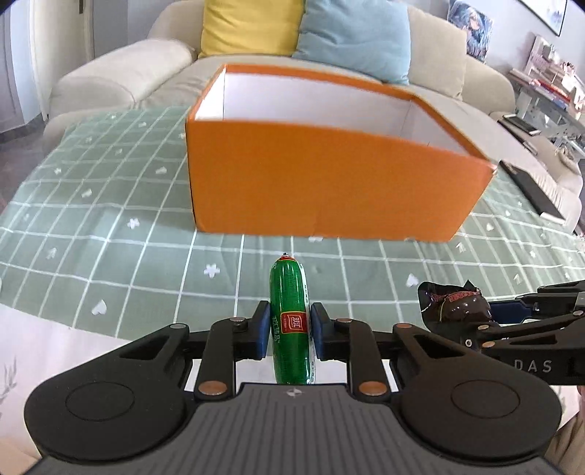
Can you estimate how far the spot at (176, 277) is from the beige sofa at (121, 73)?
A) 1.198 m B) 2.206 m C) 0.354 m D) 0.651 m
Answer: D) 0.651 m
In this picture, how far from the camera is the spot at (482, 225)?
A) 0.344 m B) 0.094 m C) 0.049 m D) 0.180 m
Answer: A) 0.344 m
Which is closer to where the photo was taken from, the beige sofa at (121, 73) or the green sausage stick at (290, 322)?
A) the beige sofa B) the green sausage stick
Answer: B) the green sausage stick
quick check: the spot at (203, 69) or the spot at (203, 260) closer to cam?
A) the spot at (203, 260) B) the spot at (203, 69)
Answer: A) the spot at (203, 260)
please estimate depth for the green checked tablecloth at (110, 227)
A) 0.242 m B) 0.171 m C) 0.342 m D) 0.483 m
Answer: A) 0.242 m
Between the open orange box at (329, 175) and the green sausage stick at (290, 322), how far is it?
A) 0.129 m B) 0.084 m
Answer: A) 0.129 m
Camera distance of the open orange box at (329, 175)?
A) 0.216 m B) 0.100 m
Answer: A) 0.216 m
